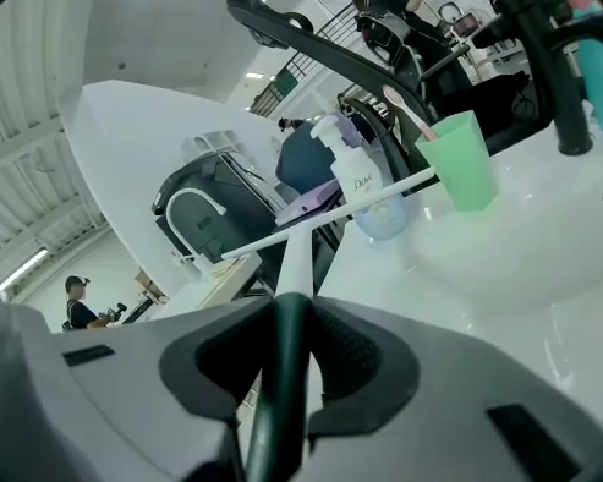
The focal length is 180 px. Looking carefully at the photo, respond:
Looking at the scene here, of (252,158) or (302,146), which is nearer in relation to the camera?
(302,146)

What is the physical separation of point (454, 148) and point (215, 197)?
1009mm

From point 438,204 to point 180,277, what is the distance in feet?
4.378

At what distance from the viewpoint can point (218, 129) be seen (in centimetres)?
251.9

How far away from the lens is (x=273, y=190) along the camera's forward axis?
1.309 meters

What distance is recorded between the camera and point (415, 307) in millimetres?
147

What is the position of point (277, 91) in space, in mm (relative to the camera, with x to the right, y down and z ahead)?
(-749, -4630, 4562)

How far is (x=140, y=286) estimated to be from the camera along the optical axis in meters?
1.811

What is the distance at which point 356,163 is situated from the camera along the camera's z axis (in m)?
0.192

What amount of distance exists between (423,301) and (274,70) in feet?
21.769

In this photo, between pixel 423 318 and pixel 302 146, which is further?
pixel 302 146

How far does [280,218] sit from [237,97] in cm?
633.4

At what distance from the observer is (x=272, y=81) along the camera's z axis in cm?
438.2

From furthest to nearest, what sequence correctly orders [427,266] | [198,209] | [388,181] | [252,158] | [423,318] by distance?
[252,158] > [198,209] > [388,181] > [427,266] > [423,318]

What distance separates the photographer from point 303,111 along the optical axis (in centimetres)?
466.9

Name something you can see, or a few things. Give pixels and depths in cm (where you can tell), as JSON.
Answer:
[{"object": "squeegee", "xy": [322, 223]}, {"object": "soap bottle", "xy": [357, 169], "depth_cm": 19.3}]

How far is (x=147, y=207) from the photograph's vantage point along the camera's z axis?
1024 mm

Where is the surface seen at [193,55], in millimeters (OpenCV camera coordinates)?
(-2881, -4768, 2922)
